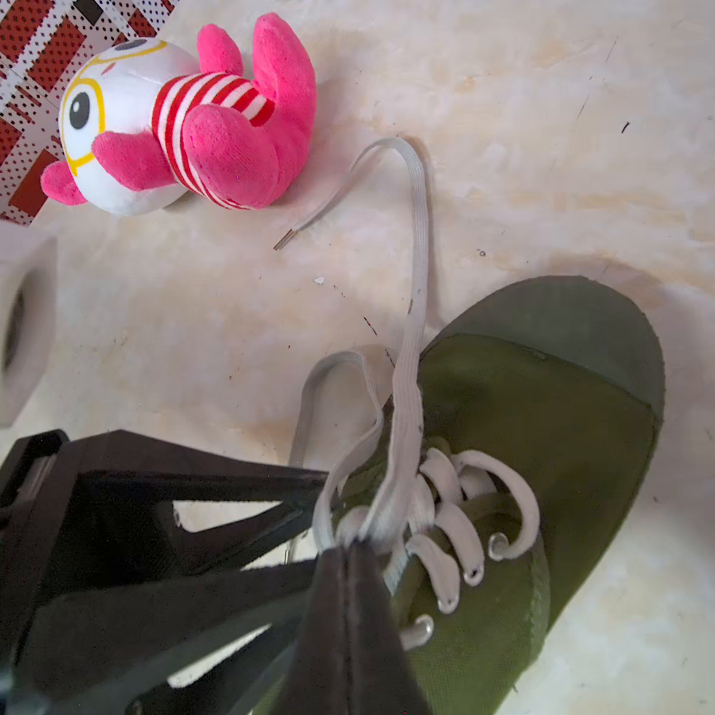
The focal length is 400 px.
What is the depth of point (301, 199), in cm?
28.7
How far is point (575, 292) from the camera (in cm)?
17.5
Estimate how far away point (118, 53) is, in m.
0.27
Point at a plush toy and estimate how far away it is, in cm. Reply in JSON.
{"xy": [169, 126], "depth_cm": 24.7}
